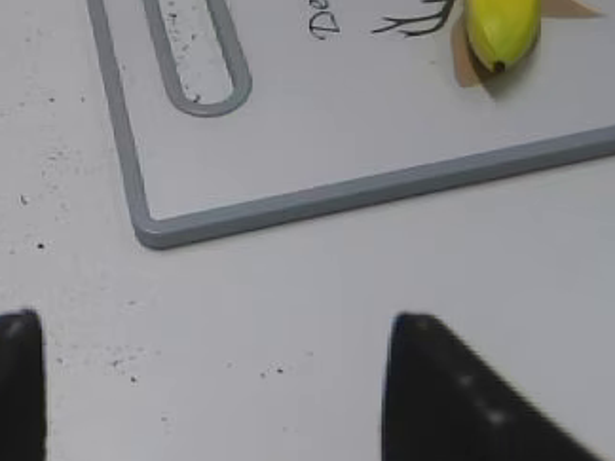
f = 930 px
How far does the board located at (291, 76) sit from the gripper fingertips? The gap is 324 mm.
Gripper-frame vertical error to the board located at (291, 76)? It's 54 mm down.
